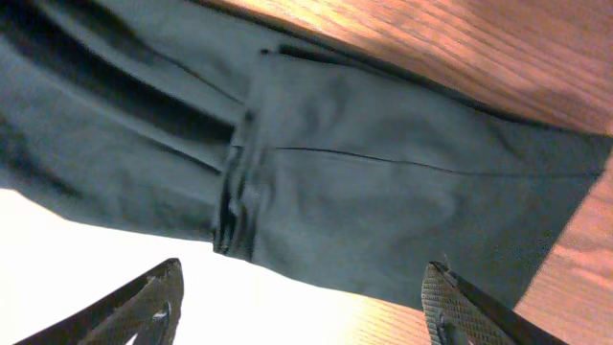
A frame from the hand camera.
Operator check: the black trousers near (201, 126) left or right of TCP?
left
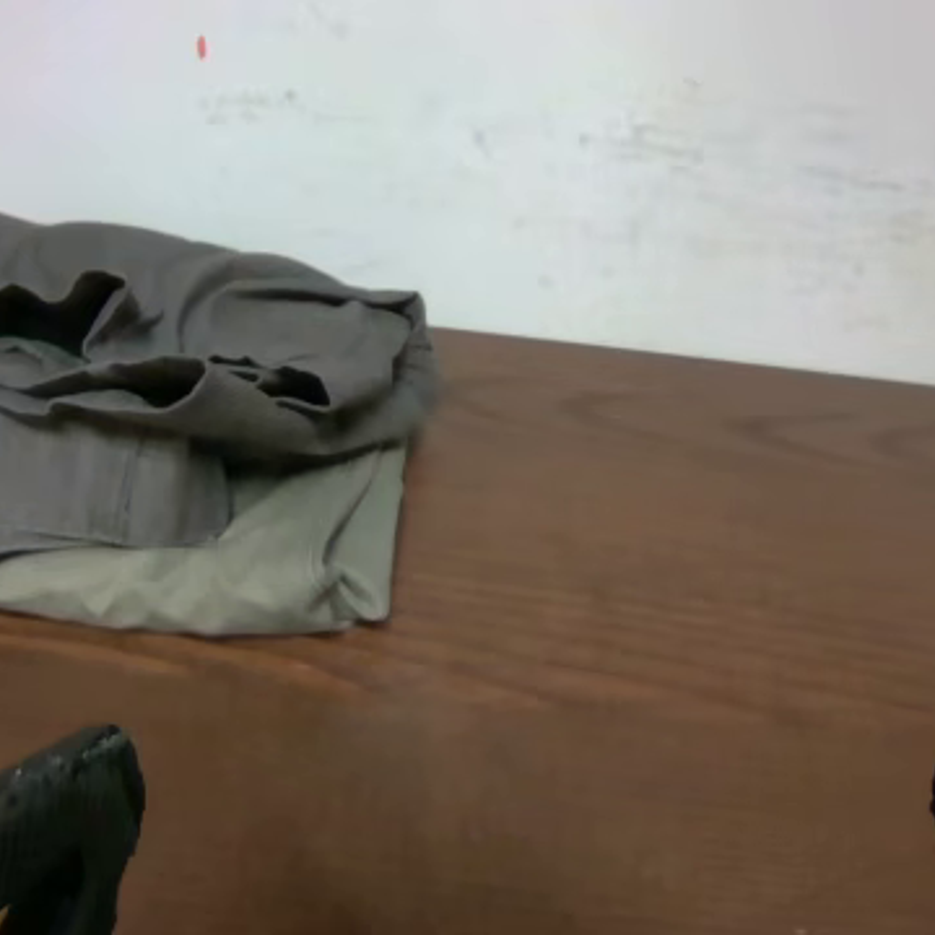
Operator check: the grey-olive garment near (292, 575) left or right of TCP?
left
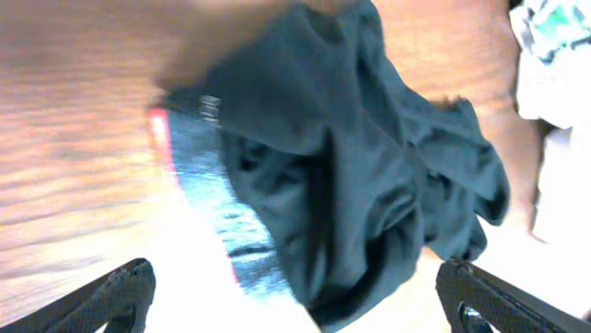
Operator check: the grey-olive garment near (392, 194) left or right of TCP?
right
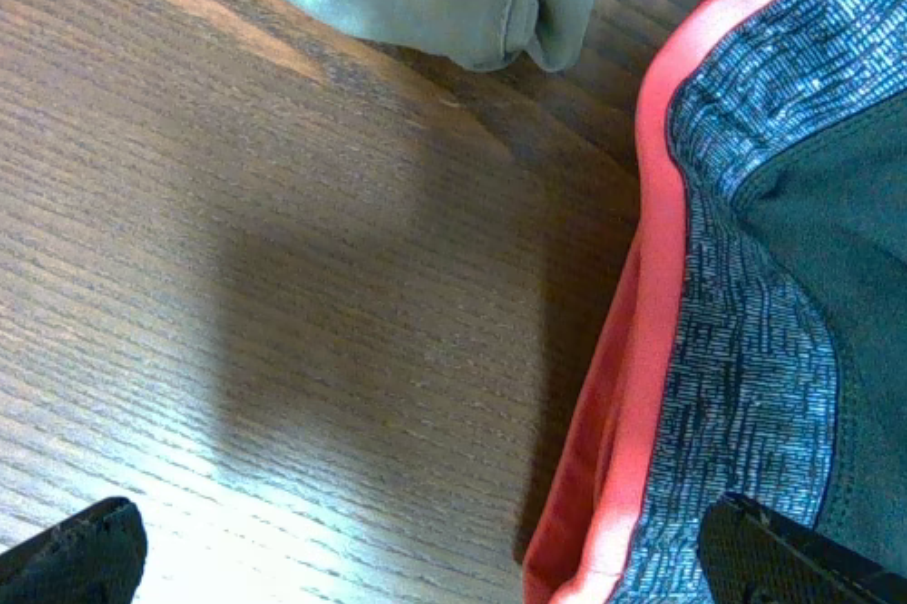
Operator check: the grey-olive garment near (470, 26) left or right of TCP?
right
